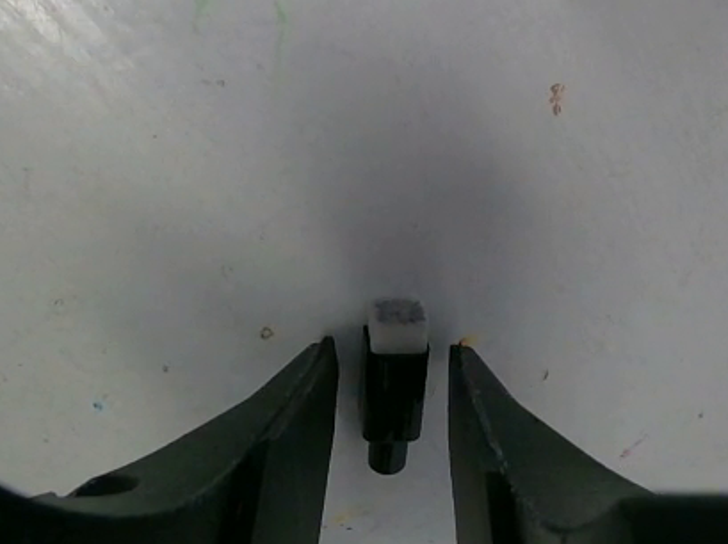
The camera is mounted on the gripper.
From the camera, how far is the point at column 369, row 112 in cm? Roughly is fine. Write numbers in words.

Thirteen centimetres

So how far away from us is the point at column 372, row 56 in this picture in cm? Roughly is fine. Write numbers in words.

Thirteen centimetres

How far away from the viewer does the point at column 442, row 534 sit in cm? Roughly is fine. Write numbers in words.

Eighteen centimetres

If I'm looking through this camera, how far away is the point at column 169, row 308 in cm? Roughly is fine. Write numbers in words.

Fifteen centimetres

Estimate the true distance between the point at column 369, row 112 and the point at column 636, row 144. Report lengths in cm. Roughly is fine. Write numbers in words.

Five centimetres

